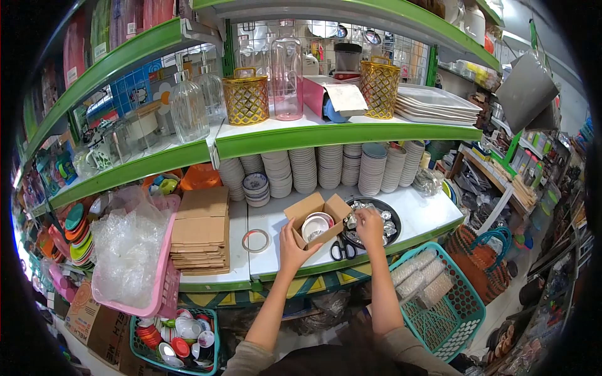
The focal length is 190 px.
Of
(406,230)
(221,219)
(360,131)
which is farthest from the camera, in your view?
(406,230)

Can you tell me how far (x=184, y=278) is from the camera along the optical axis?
0.46 meters

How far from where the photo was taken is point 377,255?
43.1 cm

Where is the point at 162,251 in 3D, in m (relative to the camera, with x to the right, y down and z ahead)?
(-0.366, 0.167, 0.371)

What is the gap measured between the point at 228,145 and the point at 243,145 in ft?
0.10

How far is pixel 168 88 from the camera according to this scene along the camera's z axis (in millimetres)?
324

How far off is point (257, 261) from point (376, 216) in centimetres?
36.2

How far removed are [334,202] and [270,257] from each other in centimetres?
25.6

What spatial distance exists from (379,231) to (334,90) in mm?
356

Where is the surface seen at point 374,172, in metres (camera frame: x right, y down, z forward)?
(0.249, -0.051, 0.662)

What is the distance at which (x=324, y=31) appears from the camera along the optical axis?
5.741 feet

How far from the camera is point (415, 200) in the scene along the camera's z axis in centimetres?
70.7

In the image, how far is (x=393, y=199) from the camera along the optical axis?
709 mm

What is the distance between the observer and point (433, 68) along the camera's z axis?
617mm

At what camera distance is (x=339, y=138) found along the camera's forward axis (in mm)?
386

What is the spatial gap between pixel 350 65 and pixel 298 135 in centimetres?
35.3

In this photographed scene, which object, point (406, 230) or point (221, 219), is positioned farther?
point (406, 230)

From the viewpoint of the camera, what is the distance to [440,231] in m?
0.67

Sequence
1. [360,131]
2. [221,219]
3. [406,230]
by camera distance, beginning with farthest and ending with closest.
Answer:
[406,230] > [221,219] > [360,131]

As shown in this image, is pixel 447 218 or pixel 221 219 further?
pixel 447 218

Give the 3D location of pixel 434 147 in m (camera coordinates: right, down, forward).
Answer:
(2.083, -0.632, 2.548)

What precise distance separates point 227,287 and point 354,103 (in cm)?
56.8
